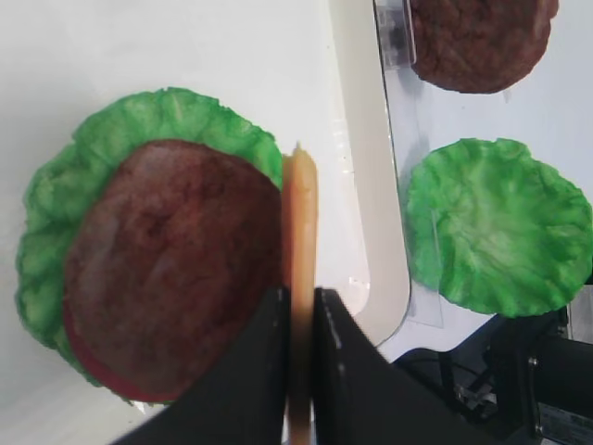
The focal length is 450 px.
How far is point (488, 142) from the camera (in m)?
0.271
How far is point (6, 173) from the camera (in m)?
0.160
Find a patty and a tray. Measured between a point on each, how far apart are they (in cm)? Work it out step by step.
Patty: pixel (173, 259), depth ≈ 15.5 cm
Tray: pixel (301, 74), depth ≈ 24.2 cm
Difference in the image plane ≈ 9.8 cm
Depth difference = 24.2 − 15.5 = 8.7 cm
Distance = √(difference in the image plane² + depth difference²) = √(9.8² + 8.7²) = 13.1 cm
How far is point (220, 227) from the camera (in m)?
0.167
